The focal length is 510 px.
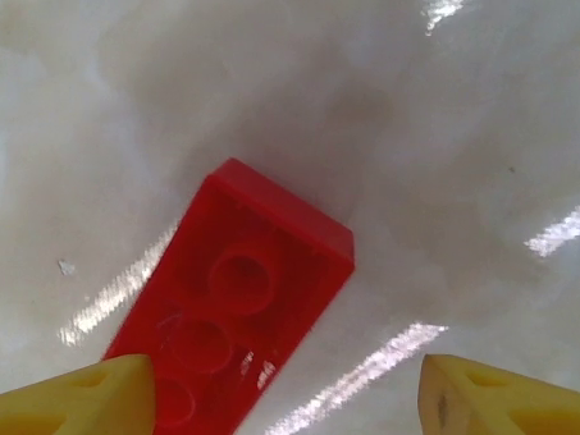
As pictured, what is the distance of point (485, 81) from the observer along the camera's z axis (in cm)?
10.1

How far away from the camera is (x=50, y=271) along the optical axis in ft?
0.412

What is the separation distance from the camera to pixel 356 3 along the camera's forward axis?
0.326ft

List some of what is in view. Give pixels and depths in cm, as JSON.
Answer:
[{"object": "red brick", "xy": [240, 314], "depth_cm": 9.9}]

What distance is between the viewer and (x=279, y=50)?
0.104 meters

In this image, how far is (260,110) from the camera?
10.8 centimetres

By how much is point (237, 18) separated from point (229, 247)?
0.048 metres

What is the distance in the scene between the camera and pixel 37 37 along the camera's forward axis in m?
0.109

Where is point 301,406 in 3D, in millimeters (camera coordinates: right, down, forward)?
(3, 47, 128)

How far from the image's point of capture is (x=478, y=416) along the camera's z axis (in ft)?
0.228

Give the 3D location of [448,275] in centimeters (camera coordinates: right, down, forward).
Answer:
(3.6, 1.3, 11.4)

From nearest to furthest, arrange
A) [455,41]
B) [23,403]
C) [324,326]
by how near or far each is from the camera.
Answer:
[23,403]
[455,41]
[324,326]

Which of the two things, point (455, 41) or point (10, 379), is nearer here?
point (455, 41)

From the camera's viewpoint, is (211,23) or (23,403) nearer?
(23,403)

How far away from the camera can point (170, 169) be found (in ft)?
0.375

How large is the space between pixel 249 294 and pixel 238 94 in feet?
0.140

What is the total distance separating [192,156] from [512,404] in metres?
0.078

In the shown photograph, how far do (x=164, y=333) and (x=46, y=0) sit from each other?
0.250ft
